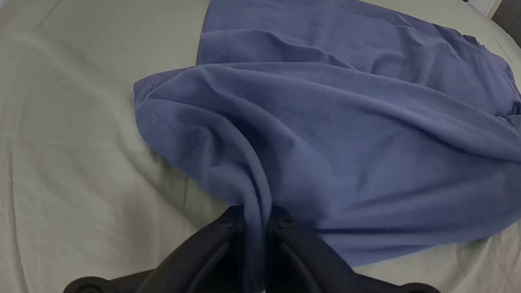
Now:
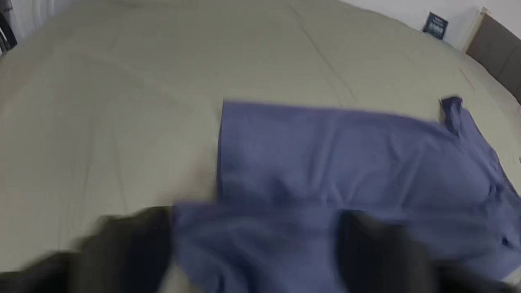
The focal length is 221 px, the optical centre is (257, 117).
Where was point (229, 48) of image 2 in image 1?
[192, 0]
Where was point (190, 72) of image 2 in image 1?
[122, 44]
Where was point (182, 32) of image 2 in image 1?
out of view
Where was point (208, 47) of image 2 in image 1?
[160, 3]
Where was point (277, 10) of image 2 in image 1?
out of view
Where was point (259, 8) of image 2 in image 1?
out of view
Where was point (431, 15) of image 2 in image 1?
out of view
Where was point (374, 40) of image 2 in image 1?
out of view
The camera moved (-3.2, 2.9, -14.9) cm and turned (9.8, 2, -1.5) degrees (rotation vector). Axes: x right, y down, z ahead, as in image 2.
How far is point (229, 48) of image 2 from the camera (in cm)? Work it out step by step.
Same point in image 1: (192, 0)
Lens distortion: too large to triangulate
Estimated depth: about 40.7 cm
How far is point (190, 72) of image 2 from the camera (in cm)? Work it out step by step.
Same point in image 1: (122, 44)
Lens distortion: too large to triangulate
Estimated depth: about 34.1 cm
